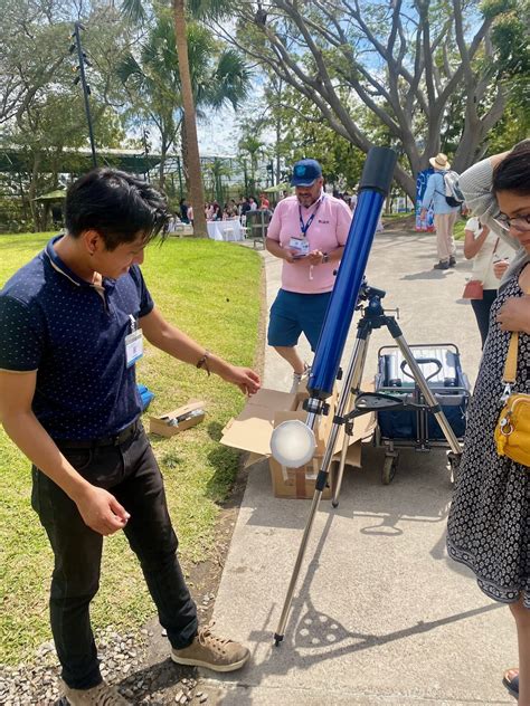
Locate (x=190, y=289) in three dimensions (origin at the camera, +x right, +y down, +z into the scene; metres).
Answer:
(-1.17, -0.99, 8.20)

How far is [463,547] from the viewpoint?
5.50ft

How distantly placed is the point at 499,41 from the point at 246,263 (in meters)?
9.13

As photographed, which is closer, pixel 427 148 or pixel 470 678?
pixel 470 678

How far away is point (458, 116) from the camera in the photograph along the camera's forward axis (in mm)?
27875

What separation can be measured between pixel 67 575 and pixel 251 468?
6.53 ft

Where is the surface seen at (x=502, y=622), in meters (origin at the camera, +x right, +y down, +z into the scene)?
(0.99, 1.13, 2.17)

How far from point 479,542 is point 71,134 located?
27.7m

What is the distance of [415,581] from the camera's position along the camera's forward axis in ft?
8.00

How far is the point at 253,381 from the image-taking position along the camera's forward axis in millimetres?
2240

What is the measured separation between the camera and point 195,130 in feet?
45.9

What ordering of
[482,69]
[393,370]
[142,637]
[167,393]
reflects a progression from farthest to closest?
[482,69] > [167,393] > [393,370] > [142,637]

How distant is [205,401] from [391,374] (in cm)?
177

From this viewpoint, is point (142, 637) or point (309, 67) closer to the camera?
point (142, 637)

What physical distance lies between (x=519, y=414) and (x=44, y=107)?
28.1m

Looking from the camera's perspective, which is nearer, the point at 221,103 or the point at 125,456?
the point at 125,456

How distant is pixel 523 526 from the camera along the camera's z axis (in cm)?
147

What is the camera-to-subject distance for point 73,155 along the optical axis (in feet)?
85.9

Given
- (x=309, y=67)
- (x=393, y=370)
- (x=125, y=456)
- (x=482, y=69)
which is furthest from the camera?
(x=309, y=67)

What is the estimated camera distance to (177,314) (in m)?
6.93

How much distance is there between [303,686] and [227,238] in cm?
1753

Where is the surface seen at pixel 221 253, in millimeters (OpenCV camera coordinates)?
(-988, -2296, 11961)

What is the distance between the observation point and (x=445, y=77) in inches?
795
